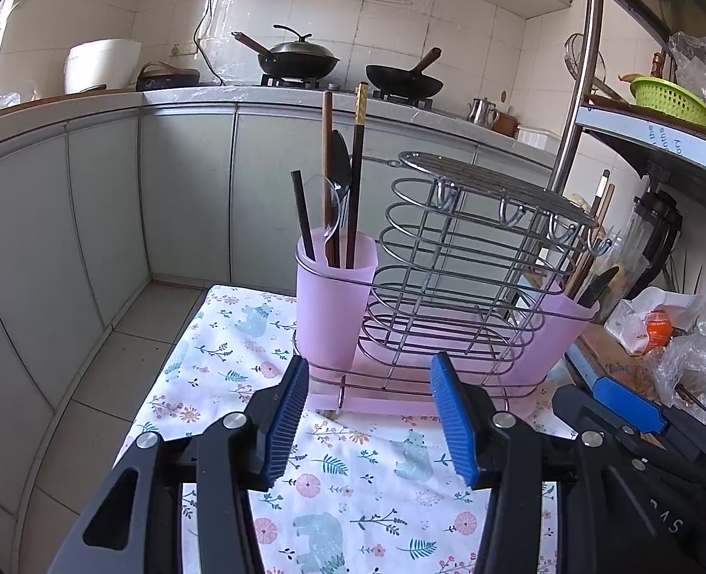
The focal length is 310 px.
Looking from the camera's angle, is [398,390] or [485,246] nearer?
[398,390]

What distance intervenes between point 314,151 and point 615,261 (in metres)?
0.85

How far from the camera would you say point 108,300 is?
2.637ft

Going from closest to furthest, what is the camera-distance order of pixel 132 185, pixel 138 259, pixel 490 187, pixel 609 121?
pixel 490 187 → pixel 609 121 → pixel 132 185 → pixel 138 259

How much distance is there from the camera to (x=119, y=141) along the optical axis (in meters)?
0.69

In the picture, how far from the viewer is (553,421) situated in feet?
0.98

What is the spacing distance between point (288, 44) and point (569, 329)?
1.22 metres

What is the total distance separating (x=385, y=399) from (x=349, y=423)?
0.04 meters

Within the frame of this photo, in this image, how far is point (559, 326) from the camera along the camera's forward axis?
23.3cm

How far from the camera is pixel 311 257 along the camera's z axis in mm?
227

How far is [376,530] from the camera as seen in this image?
19.1 centimetres

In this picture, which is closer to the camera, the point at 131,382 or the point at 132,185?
the point at 131,382

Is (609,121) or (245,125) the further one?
(245,125)

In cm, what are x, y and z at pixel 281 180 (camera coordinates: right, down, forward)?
(-23.1, -33.7, 92.9)

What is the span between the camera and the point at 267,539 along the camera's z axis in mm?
170

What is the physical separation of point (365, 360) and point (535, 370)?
0.577 feet

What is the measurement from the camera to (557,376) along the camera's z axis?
1.147 feet

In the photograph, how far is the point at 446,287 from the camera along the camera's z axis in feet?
3.85

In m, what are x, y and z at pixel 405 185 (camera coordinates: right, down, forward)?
(0.167, -0.327, 0.960)

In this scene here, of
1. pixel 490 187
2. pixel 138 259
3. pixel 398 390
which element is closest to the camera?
pixel 490 187

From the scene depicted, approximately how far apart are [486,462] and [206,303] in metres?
0.39

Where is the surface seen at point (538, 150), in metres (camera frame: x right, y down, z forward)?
(0.647, -0.482, 0.878)

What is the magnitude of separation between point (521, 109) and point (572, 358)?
1279mm
